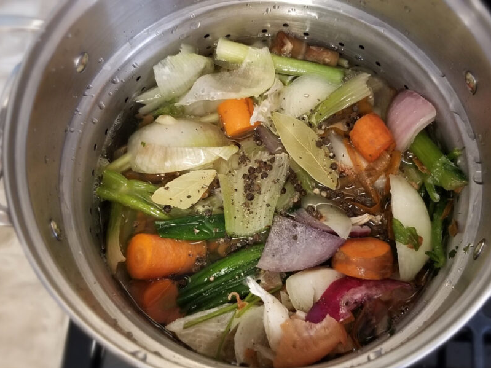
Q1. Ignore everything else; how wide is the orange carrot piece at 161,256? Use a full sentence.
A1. The estimated width of the orange carrot piece at 161,256 is 2.5 cm.

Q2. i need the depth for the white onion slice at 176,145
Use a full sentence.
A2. The camera sees the white onion slice at 176,145 at a depth of 35.8 cm.

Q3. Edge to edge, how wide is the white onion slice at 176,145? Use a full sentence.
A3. The breadth of the white onion slice at 176,145 is about 3.3 cm.

